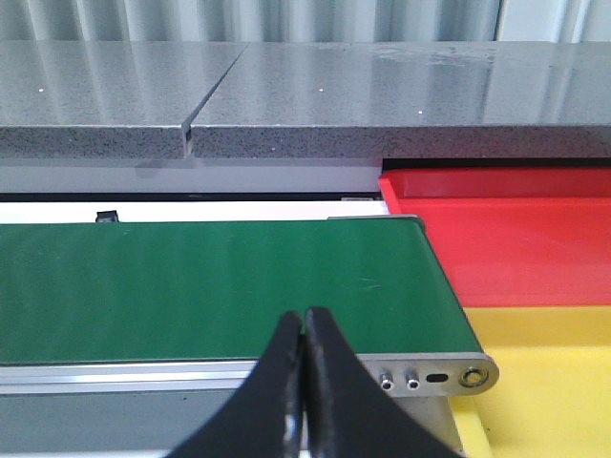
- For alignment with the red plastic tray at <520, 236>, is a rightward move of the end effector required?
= Yep
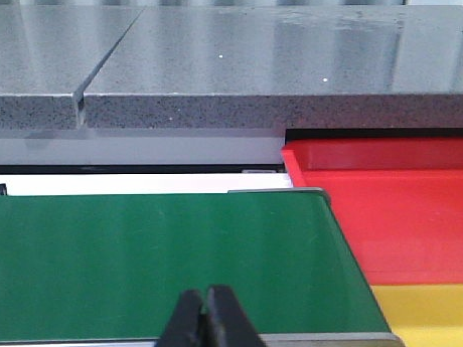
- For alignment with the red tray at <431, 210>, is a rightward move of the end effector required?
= Yep
